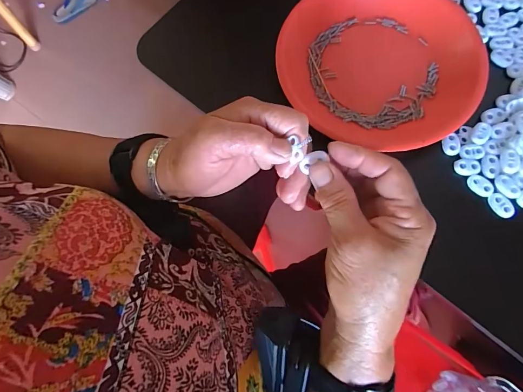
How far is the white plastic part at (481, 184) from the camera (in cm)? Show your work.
Opposite edges: (467, 177), (492, 193)
True span ≈ 2.6 cm
Span in pixels = √((492 − 467)² + (193 − 177)²) = 30 px
Focal length ≈ 330 px
Distance from the camera = focal length × true span / span in pixels = 330 × 2.6 / 30 = 28.6 cm
